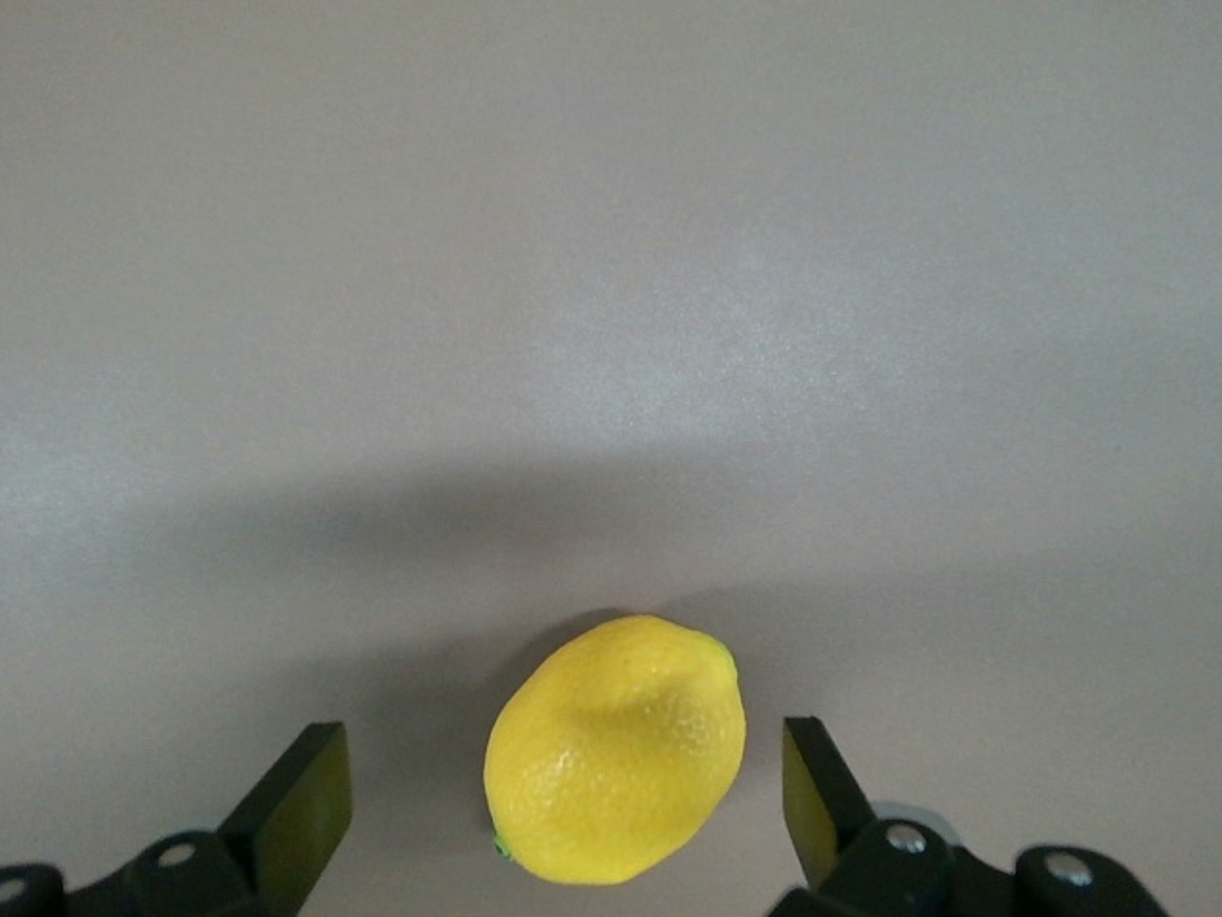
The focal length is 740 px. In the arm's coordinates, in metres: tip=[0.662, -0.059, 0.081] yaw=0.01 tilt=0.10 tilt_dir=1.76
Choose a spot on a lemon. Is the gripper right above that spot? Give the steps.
Lemon: pixel (613, 759)
Spot straight below the gripper: (580, 662)
Error right in the image ≈ 0.010 m
Error up in the image ≈ -0.021 m
Image right, in the arm's axes = (cos(yaw), sin(yaw)) = (cos(0.01), sin(0.01)) = (1.000, 0.010)
Image up, in the arm's axes = (-sin(yaw), cos(yaw)) = (-0.010, 1.000)
Move = error right × image right + error up × image up = 0.010 × (1.000, 0.010) + (-0.021) × (-0.010, 1.000) = (0.010, -0.021) m
Target = tip + move = (0.662, -0.059) + (0.010, -0.021) = (0.672, -0.080) m
Distance to move = √(0.010² + (-0.021)²) = 0.023 m
Lined up (within 0.02 m)? 0.023 ≥ 0.02, so no
